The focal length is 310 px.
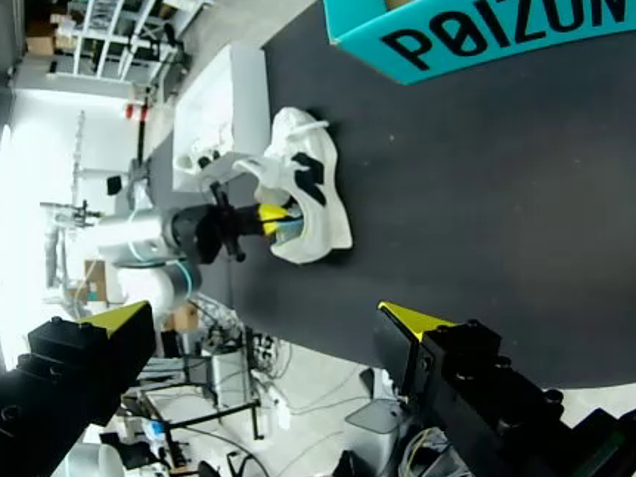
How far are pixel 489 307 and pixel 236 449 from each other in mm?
2997

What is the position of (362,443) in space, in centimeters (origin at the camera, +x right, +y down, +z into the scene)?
(20.2, 79.3, 101.2)

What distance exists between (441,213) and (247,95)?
477mm

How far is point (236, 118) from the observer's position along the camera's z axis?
0.60 meters

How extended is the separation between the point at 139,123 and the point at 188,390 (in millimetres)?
4300

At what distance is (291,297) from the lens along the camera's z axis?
0.62m

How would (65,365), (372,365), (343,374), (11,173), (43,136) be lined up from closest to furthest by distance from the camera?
1. (65,365)
2. (372,365)
3. (343,374)
4. (11,173)
5. (43,136)

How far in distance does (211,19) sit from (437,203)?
11.555 feet

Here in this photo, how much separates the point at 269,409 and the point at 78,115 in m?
4.94

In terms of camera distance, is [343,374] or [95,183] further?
[95,183]

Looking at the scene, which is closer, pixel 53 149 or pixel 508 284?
pixel 508 284

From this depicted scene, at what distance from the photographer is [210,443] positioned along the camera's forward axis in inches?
113.72

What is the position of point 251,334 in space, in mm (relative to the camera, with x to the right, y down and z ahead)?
(-440, 676, 2075)

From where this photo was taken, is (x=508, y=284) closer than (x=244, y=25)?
Yes

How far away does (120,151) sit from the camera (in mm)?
4160

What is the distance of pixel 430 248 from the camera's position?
0.41 meters

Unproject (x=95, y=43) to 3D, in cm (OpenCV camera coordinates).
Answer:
(-331.5, -291.6, 315.0)

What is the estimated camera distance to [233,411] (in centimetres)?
195.1

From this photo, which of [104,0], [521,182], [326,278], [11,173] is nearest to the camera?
[521,182]

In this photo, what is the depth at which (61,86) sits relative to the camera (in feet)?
10.84

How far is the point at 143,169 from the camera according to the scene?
1.48 meters

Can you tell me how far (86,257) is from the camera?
138.81 inches

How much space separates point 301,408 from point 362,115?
183.9 cm
